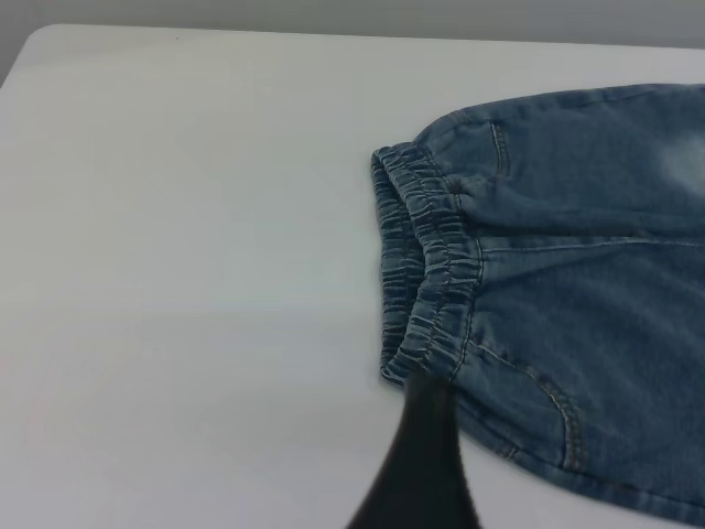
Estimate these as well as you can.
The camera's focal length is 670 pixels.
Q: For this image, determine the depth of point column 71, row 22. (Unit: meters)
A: Point column 71, row 22 sits about 0.753 m away.
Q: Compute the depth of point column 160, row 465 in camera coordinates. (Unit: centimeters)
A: Looks like 43.6 cm.
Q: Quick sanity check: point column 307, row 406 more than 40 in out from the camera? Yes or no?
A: No.
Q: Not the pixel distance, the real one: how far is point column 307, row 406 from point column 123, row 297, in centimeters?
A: Estimated: 16.9 cm.
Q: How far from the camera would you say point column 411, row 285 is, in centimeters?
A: 51.9 cm from the camera.
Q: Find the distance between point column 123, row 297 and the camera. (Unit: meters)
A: About 0.515 m from the camera.
